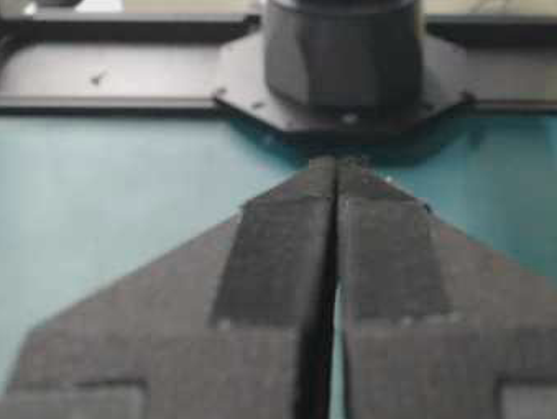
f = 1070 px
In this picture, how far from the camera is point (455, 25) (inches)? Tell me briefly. The camera sees point (455, 25) at a depth of 29.6 in.
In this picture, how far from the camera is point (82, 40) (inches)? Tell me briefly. The camera sees point (82, 40) at a depth of 31.9 in.
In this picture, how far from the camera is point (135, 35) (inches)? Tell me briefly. The camera sees point (135, 35) at a depth of 31.7 in.
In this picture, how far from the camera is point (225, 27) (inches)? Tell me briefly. The camera sees point (225, 27) at a depth of 31.4 in.
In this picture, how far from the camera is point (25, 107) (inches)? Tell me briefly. The camera sees point (25, 107) at a depth of 27.3 in.
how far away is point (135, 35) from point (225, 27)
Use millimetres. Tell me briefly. Point (135, 35) lies at a distance from point (225, 27) of about 69 mm.
